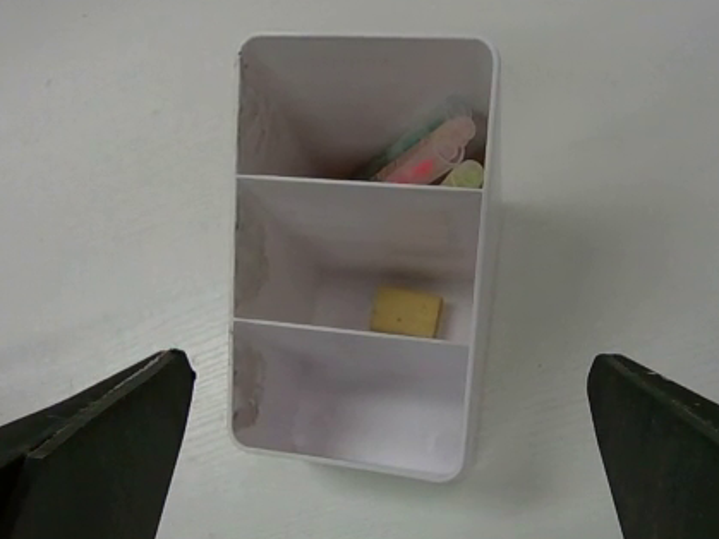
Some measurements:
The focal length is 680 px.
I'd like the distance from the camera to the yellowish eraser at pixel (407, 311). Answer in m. I'd say 0.323 metres.
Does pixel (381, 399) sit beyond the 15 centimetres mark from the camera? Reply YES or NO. YES
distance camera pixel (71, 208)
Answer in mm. Roughly 405 millimetres.
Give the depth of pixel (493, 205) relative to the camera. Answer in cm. The camera is 25.6 centimetres from pixel (493, 205).
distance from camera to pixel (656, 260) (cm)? Estimated at 32.0 centimetres.
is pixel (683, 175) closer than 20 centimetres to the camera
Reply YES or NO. NO
